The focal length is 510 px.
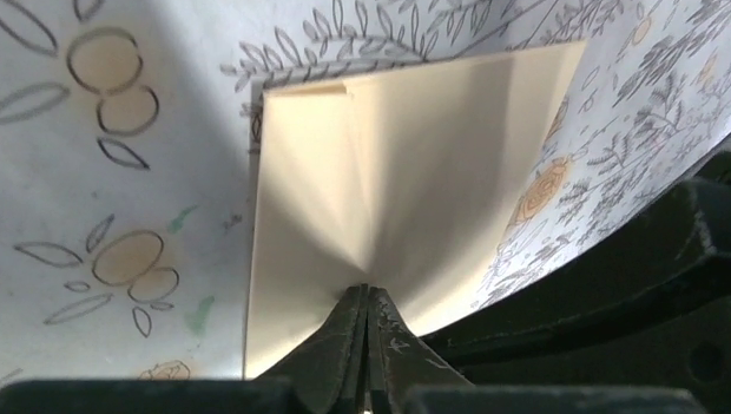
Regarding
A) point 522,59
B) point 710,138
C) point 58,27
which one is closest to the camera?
point 58,27

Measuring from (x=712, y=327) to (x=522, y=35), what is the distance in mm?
80

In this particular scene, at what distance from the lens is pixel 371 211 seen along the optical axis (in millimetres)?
131

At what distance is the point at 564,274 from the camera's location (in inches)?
5.10

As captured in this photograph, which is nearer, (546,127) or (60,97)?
(60,97)

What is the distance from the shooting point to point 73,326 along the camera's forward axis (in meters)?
0.09

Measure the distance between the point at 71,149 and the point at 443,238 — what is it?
0.12m

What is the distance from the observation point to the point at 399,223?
143 mm

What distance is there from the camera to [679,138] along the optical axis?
28.7 centimetres

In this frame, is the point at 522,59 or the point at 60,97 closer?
the point at 60,97

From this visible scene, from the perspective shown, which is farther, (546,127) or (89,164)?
(546,127)

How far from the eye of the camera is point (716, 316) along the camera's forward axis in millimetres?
91

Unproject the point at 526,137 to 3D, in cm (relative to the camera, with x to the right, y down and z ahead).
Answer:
(5.2, -2.2, 16.4)

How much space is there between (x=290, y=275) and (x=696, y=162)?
0.35 meters

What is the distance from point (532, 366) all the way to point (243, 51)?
0.10m

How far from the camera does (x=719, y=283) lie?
0.10 meters

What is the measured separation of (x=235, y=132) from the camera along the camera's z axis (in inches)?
3.58

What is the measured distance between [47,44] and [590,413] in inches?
2.84

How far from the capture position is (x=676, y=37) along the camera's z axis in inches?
7.69

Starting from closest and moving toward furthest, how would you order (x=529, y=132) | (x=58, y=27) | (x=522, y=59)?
(x=58, y=27)
(x=522, y=59)
(x=529, y=132)

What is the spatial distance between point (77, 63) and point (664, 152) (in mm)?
301

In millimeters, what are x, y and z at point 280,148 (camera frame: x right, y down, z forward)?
(-16, -11, 99)

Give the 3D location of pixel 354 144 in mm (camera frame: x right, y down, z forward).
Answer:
(-2, -14, 112)
